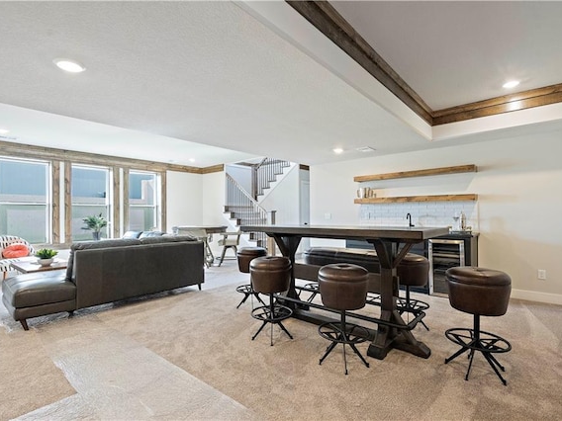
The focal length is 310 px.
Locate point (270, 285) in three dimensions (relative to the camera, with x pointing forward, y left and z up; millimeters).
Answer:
(2866, 99, -700)

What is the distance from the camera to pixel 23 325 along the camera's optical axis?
122 inches

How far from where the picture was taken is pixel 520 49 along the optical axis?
278 cm

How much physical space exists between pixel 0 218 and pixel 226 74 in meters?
6.47

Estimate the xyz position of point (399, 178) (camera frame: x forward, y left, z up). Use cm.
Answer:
(553, -212, 58)

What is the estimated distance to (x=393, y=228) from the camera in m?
2.52

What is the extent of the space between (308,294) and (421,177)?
2.82 meters

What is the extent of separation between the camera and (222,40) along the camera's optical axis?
2009mm

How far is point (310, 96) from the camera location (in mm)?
2986

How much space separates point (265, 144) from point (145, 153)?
12.6 feet

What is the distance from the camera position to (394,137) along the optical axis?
4445 millimetres

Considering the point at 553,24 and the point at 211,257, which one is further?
the point at 211,257

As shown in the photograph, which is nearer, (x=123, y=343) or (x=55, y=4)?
(x=55, y=4)

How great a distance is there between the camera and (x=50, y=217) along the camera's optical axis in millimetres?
6645

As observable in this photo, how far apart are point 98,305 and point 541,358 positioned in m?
4.62

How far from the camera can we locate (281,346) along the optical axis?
108 inches

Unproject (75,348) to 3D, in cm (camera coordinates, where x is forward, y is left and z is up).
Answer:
(269, 184, -123)

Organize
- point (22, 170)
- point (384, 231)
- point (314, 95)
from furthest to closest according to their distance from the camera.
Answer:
point (22, 170), point (314, 95), point (384, 231)

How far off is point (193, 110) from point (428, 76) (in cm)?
258

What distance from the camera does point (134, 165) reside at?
26.1 ft

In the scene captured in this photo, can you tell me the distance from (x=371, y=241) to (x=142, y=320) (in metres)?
2.64

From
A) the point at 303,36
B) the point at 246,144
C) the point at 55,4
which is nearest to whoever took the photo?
the point at 55,4
